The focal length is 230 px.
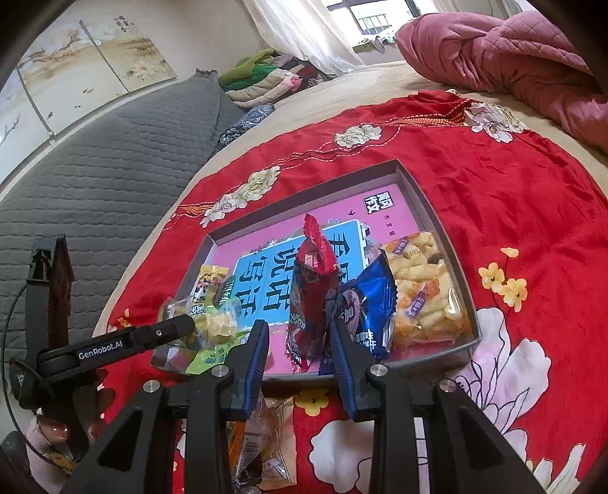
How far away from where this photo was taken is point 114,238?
0.584m

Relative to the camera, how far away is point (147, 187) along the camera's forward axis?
73.1cm

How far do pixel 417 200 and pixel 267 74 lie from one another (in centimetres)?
180.2

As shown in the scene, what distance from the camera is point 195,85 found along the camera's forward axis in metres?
1.107

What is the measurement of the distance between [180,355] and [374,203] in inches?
10.57

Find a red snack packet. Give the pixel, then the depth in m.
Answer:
(312, 289), 0.126 m

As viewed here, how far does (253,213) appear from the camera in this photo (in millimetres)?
320

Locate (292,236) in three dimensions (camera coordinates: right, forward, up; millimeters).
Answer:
(-11, 285, 37)

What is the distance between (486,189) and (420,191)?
0.279 feet

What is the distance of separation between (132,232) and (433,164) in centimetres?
85.2

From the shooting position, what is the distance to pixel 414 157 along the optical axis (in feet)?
0.882

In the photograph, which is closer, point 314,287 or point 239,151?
point 314,287

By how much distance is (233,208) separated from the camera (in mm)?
432

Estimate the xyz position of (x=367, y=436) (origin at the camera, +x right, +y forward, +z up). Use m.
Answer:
(0.041, 0.113, -0.107)

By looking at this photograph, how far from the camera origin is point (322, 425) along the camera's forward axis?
134mm

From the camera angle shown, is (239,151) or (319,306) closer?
(319,306)

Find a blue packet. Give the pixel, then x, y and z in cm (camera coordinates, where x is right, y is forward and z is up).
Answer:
(369,300), at (3.6, 12.0, -1.9)

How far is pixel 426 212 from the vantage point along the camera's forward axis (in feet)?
0.585

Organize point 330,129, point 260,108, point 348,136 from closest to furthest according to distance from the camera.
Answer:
point 348,136
point 330,129
point 260,108
